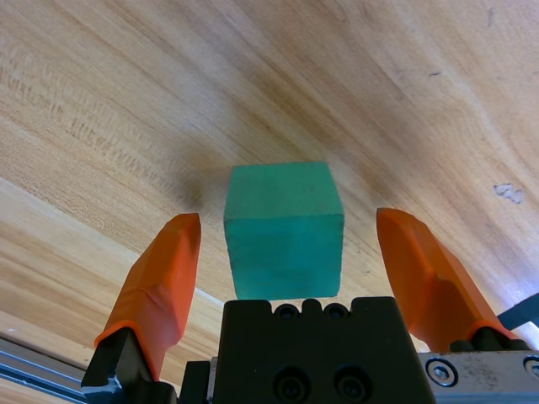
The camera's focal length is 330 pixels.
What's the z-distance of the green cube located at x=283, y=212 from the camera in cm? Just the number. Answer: 11.2
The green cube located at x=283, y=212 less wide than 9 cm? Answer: yes
